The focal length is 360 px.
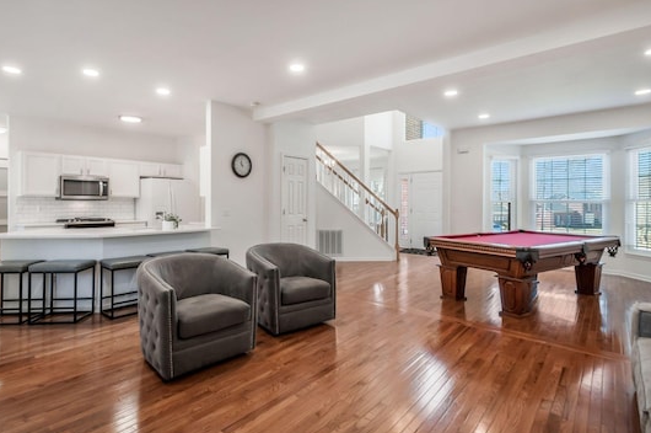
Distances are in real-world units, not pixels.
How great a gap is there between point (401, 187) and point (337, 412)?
8.42 meters

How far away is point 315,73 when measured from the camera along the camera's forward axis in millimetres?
4259

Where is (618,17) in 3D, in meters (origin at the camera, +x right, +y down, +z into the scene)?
(2.30, -1.57, 2.98)

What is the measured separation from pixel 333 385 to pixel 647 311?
2069 mm

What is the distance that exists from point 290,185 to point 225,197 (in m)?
1.36

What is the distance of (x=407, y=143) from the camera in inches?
394

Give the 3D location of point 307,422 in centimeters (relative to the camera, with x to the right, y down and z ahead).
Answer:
(-11, 120, 218)

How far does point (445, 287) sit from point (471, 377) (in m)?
2.27

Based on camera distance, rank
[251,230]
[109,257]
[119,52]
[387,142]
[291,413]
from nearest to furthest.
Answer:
[291,413] < [119,52] < [109,257] < [251,230] < [387,142]

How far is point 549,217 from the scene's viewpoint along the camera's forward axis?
777cm

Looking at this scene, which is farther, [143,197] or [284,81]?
[143,197]

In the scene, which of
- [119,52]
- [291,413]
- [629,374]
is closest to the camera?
[291,413]

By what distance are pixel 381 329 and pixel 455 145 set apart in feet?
18.1

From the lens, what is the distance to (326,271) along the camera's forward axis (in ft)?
12.9

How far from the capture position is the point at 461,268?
492 centimetres

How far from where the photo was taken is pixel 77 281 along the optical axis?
4.09 metres

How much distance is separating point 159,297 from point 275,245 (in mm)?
1653

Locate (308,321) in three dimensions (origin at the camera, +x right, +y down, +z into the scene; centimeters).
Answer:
(-18, 104, 367)

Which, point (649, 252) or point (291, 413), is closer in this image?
point (291, 413)

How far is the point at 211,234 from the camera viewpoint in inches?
209

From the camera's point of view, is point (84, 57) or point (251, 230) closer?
point (84, 57)

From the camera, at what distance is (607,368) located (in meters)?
3.02

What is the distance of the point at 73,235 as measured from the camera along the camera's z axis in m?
3.97
